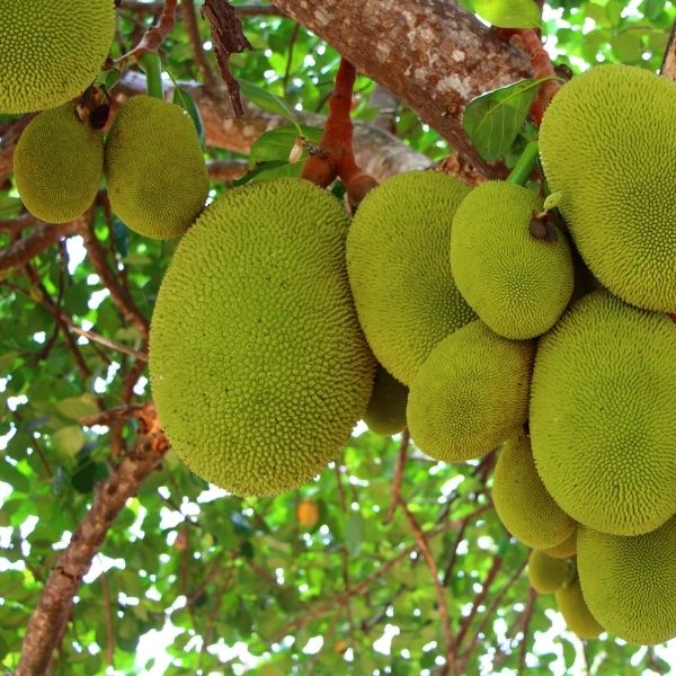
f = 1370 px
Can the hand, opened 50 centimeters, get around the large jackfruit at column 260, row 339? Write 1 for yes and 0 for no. 1
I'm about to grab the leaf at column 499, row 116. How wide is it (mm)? My estimate is 71 millimeters.
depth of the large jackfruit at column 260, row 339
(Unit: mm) Depth: 1714 millimeters.
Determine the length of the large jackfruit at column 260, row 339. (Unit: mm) Around 399 millimeters long.
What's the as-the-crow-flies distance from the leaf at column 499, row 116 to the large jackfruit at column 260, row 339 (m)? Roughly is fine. The distance is about 0.43 meters.
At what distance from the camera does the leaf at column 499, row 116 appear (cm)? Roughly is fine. It's about 179 centimeters away.
